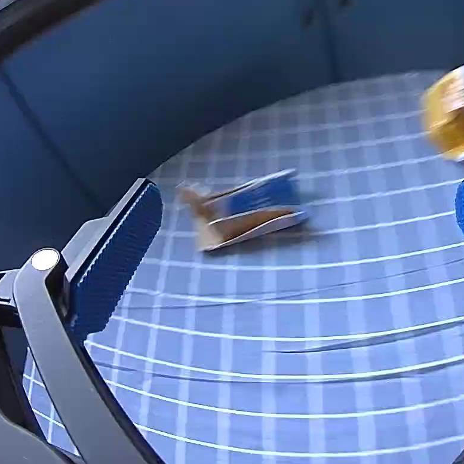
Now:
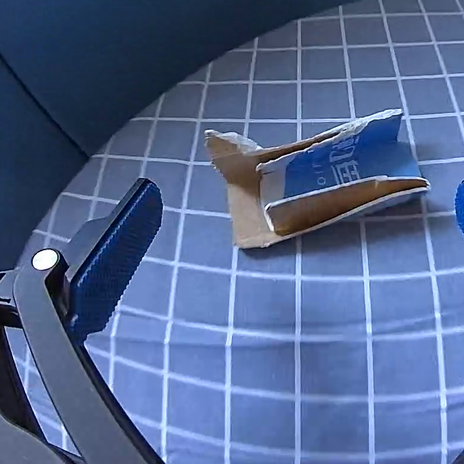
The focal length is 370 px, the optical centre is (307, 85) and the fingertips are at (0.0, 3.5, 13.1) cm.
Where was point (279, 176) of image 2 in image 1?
[222, 209]
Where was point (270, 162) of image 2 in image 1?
[215, 201]
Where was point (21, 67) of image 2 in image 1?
[62, 148]
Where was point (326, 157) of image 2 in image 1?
[249, 200]
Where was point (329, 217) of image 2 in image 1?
[245, 231]
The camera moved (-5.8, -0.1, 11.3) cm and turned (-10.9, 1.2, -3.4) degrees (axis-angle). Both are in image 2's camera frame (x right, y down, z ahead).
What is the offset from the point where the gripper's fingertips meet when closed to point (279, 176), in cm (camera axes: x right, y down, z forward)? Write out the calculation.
In image 1: (222, 209)
Lens distortion: too large to triangulate
Estimated depth ≈ 14.6 cm
Right of the camera = (x − centre x) × depth / focal length = (279 − 307) × 14.6 / 370 = -1.1 cm
Down from the camera = (y − centre y) × depth / focal length = (176 − 85) × 14.6 / 370 = 3.6 cm
From the fingertips = (right, down, depth) − fingertips = (-1.1, 3.6, 14.6) − (0.0, 3.5, 13.1) = (-1.1, 0.1, 1.5) cm
Between the fingers? maybe
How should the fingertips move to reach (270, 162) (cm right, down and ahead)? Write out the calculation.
In image 1: (215, 201)
Lens distortion: too large to triangulate
Estimated depth ≈ 13.9 cm
Right of the camera = (x − centre x) × depth / focal length = (270 − 307) × 13.9 / 370 = -1.4 cm
Down from the camera = (y − centre y) × depth / focal length = (162 − 85) × 13.9 / 370 = 2.9 cm
From the fingertips = (right, down, depth) − fingertips = (-1.4, 2.9, 13.9) − (0.0, 3.5, 13.1) = (-1.4, -0.6, 0.8) cm
Between the fingers? maybe
